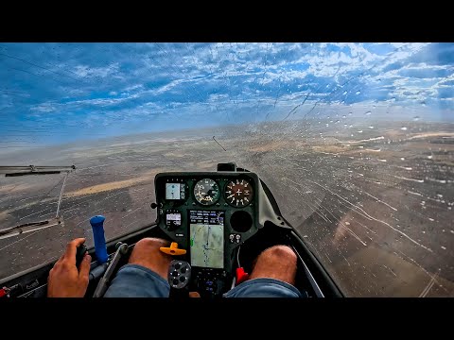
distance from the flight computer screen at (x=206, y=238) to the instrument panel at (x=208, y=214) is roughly 6.6cm
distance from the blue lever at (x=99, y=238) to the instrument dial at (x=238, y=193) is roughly 38.5cm
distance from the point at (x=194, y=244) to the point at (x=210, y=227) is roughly 6.6cm
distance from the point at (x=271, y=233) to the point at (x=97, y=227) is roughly 50.5cm
